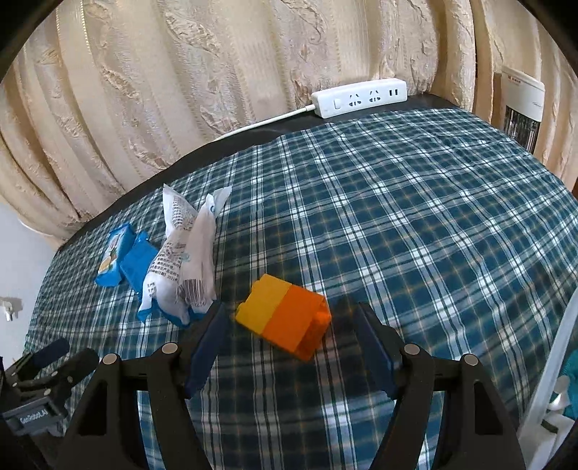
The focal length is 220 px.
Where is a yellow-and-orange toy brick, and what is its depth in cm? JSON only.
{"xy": [285, 313], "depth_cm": 10.4}
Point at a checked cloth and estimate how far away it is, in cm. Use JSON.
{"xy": [424, 216], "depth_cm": 15.1}
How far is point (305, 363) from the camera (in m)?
0.11
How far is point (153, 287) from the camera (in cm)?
12.0
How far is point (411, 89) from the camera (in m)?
0.32
